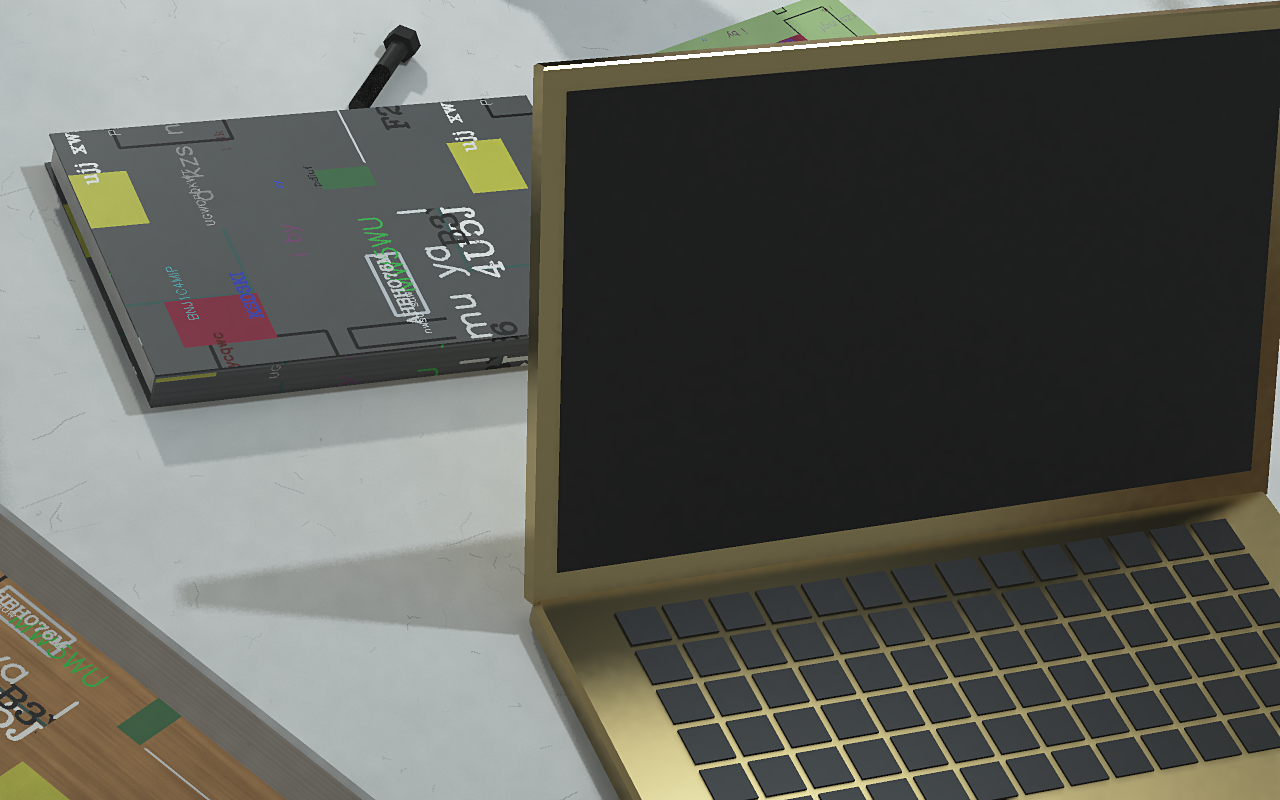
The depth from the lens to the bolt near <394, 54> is 1.59 m.
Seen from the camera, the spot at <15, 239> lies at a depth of 1.47 m.
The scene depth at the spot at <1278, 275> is 1.48 m.
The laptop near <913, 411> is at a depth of 1.42 m.
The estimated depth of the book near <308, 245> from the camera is 1.48 m.
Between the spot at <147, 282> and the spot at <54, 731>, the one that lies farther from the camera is the spot at <54, 731>.
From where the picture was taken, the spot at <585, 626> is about 1.37 m away.
